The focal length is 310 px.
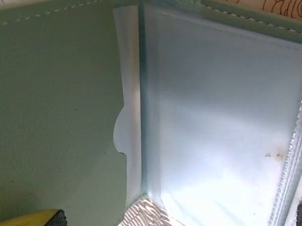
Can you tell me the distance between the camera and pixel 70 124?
98 millimetres

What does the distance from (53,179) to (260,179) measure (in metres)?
0.068

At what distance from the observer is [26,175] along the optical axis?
90 mm

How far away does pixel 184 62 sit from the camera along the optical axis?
10.5 cm

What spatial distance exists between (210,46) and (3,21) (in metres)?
0.057

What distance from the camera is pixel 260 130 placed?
0.305 ft

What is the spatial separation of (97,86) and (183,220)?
8.5 cm

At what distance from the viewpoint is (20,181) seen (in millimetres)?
89

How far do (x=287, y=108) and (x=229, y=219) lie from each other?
6.0 cm

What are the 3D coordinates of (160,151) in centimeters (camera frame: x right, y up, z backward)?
(0.5, -1.7, -13.7)

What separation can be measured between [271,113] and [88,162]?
65 mm

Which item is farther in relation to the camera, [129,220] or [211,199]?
[129,220]

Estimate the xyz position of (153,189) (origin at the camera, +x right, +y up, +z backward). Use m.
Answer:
(0.001, -0.039, -0.157)

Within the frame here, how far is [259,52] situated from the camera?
8.3cm

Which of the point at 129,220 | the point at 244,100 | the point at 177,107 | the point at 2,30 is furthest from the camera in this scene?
the point at 129,220

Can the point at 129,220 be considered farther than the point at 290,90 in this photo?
Yes

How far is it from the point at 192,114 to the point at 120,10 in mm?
44

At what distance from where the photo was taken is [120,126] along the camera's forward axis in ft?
0.399

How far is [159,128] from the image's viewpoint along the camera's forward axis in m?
0.130

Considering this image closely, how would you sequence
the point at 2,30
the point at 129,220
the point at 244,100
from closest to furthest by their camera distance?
the point at 2,30 < the point at 244,100 < the point at 129,220

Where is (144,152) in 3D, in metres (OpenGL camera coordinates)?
(-0.003, -0.019, -0.145)

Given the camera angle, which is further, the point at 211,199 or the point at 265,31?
the point at 211,199

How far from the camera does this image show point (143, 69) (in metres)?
0.121
